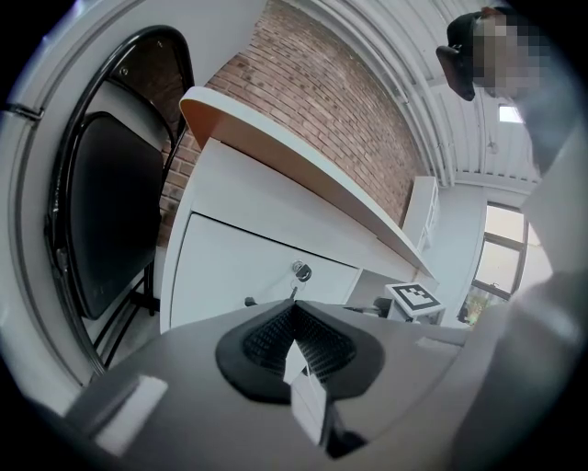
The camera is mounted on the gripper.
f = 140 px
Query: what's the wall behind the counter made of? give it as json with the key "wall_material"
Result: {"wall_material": "brick"}
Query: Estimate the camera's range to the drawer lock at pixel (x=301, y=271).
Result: About 195 mm
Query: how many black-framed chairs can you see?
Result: just one
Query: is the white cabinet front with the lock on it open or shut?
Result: it's shut.
